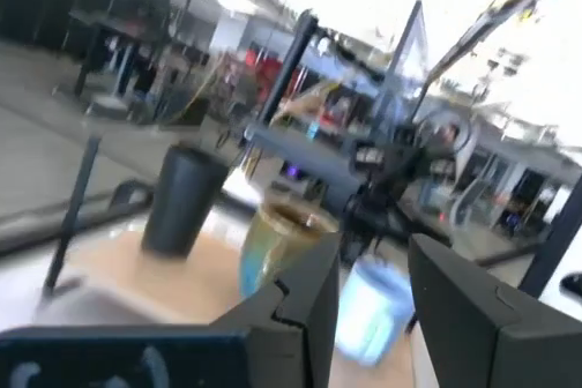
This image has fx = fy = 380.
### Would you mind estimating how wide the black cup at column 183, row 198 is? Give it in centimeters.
The span of the black cup at column 183, row 198 from edge to edge is 7.0 centimeters.

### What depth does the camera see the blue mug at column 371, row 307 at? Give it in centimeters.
Looking through the camera, the blue mug at column 371, row 307 is about 39.8 centimeters away.

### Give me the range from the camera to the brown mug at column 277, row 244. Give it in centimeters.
The picture puts the brown mug at column 277, row 244 at a depth of 40.5 centimeters.

